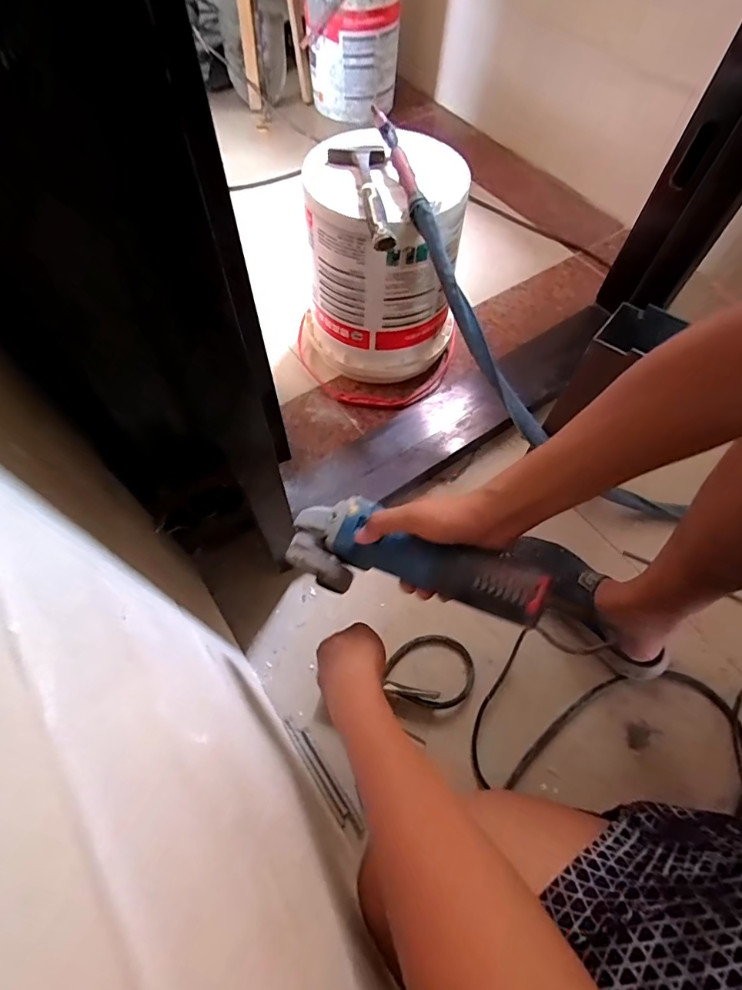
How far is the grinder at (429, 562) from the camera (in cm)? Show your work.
Edge pixels: (293, 521), (538, 620)
Physical size ≈ 26.6 cm
Apparent size = √((538 − 293)² + (620 − 521)²) = 264 px
Focal length ≈ 460 px
Distance = focal length × physical size / apparent size = 460 × 26.6 / 264 = 46.3 cm
